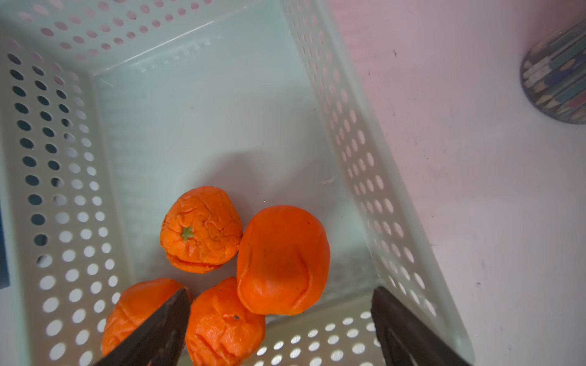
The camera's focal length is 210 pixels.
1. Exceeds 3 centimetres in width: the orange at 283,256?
Yes
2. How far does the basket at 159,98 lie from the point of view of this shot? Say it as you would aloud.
Twenty-three centimetres
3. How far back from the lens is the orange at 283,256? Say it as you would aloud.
Thirteen centimetres
